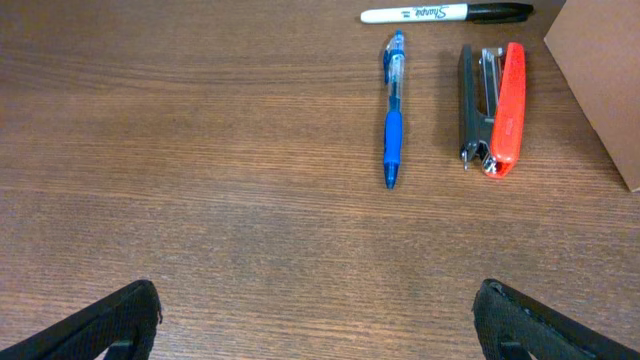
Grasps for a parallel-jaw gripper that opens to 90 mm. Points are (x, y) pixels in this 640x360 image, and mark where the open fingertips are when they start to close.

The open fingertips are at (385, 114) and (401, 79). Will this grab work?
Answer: No

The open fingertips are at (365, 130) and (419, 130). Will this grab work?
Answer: Yes

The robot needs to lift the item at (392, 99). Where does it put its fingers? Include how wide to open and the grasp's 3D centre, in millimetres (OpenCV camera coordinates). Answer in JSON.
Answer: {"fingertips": [[373, 102], [417, 102]], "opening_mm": 32, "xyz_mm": [54, -57, 236]}

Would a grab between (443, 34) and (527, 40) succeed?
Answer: No

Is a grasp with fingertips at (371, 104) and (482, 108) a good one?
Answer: No

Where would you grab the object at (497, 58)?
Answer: [[441, 105], [535, 114]]

